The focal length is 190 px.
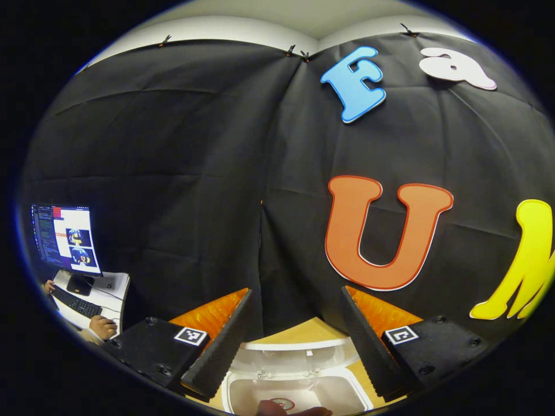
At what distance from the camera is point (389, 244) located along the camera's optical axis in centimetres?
33.3

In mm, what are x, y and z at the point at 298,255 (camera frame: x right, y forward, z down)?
(59, 528, 158)

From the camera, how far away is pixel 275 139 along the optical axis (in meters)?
0.598

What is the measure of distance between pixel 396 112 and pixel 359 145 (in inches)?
5.48

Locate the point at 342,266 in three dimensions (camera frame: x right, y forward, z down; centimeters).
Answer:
(15.6, 41.0, 16.2)

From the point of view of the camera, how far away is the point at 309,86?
0.534 meters

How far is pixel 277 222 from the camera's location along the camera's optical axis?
1.907 feet

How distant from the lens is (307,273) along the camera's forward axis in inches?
19.82

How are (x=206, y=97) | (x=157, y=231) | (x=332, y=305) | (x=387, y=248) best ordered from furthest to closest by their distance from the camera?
(x=157, y=231) → (x=206, y=97) → (x=332, y=305) → (x=387, y=248)

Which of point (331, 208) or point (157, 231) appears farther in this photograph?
point (157, 231)

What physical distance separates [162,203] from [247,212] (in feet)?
1.082

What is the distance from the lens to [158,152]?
1.767 feet

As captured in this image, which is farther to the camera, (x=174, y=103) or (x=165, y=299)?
(x=165, y=299)

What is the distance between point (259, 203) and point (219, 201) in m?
0.139

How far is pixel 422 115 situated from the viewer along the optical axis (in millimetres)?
261

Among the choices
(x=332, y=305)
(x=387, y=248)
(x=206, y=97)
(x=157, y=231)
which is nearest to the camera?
(x=387, y=248)

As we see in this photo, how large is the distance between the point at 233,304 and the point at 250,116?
0.644m

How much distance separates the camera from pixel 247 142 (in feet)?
1.941

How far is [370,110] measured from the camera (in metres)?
0.372

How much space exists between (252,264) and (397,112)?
71.3cm

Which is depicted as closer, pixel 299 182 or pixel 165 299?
pixel 299 182

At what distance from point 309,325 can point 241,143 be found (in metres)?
0.803

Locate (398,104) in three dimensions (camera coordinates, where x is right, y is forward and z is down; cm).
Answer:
(27.5, 30.4, -28.8)
